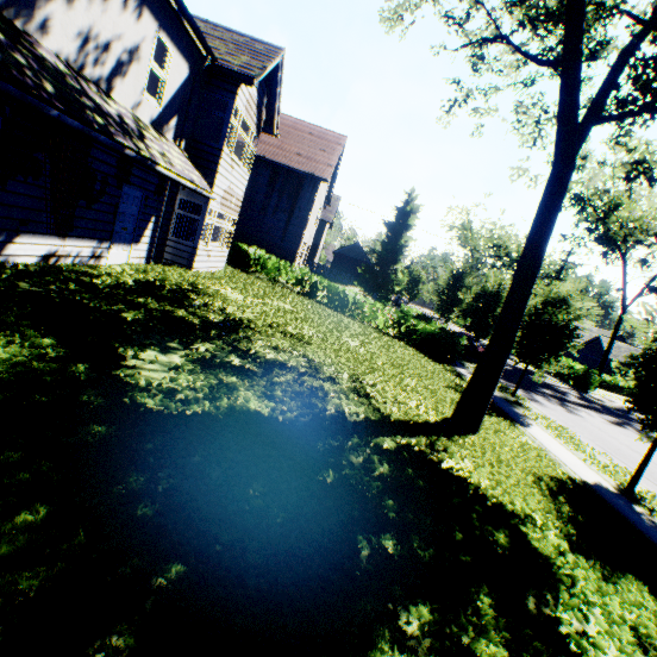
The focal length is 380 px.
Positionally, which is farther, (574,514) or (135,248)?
(135,248)

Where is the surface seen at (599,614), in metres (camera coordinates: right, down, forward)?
(3.46, 3.67, 4.76)

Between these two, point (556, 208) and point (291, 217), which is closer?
point (556, 208)

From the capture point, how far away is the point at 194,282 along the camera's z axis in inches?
479

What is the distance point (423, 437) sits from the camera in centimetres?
799

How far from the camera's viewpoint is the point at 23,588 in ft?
6.81

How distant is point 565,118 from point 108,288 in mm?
11416

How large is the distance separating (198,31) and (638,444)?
82.8 ft

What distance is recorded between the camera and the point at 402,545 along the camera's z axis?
405 cm

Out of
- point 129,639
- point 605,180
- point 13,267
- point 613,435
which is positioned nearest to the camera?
point 129,639

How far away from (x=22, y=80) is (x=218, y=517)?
20.7 feet

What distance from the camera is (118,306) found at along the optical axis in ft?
24.2

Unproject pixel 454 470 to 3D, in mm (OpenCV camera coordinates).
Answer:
(2385, 2716, 7167)

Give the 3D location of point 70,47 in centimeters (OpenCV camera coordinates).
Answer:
(-487, -530, 737)

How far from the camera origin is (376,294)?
161 ft

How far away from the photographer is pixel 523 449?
37.5 feet

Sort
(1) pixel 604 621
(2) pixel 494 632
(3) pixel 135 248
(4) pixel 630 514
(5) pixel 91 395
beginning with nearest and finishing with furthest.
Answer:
(2) pixel 494 632, (5) pixel 91 395, (1) pixel 604 621, (4) pixel 630 514, (3) pixel 135 248

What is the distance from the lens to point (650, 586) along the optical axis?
6362 millimetres

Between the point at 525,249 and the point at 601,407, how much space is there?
23957mm

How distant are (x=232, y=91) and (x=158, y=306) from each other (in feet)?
28.8

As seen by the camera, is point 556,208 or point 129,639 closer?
point 129,639

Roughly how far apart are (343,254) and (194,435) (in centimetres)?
5134

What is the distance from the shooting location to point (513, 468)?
9166 millimetres
